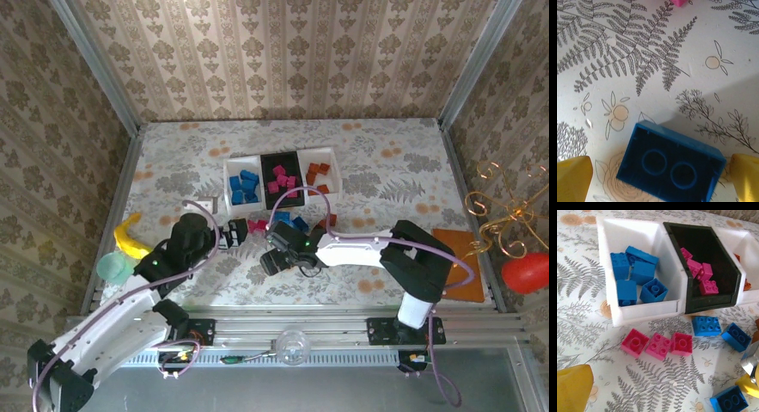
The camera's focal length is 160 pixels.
**Question:** How far across, left or right, is the black tray at (711, 300) from the jaws (mm)?
**Answer:** right 74 mm

**Question:** Along the gripper's forward direction, how far do the fingertips have left to the black tray at (711, 300) (mm)?
**Answer:** 217 mm

